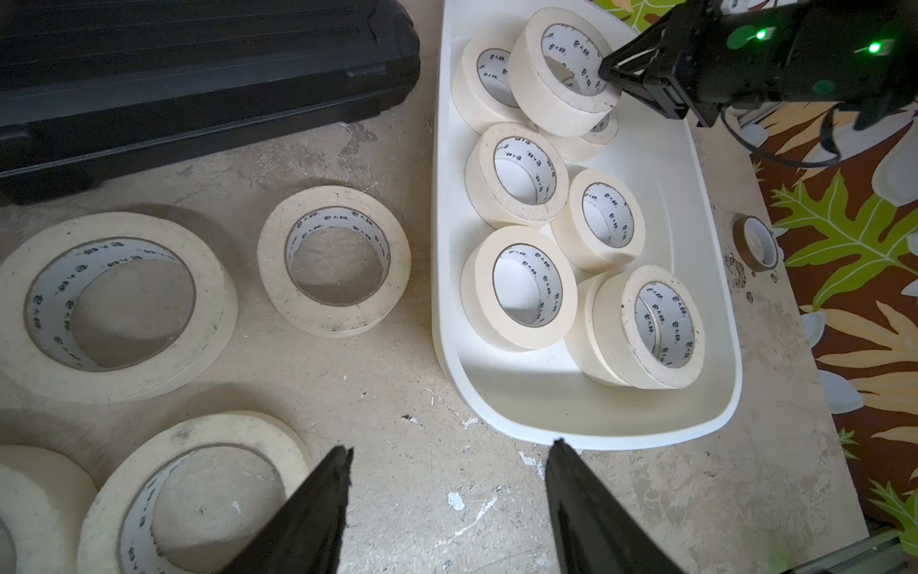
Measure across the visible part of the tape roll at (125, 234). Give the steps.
Real span ≈ 11.3 cm
Opposite edges: (118, 212), (118, 400)
Span in pixels = 400 - 212 = 188 px
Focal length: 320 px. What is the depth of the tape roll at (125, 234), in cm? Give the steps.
Distance from the camera = focal length · real span / span in pixels = 320 · 11.3 / 188 = 19.2 cm
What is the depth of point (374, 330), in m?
0.287
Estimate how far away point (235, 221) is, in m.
0.270
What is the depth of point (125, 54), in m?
0.202
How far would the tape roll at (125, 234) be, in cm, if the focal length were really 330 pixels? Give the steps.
Distance from the camera = focal length · real span / span in pixels = 330 · 11.3 / 188 = 19.8 cm
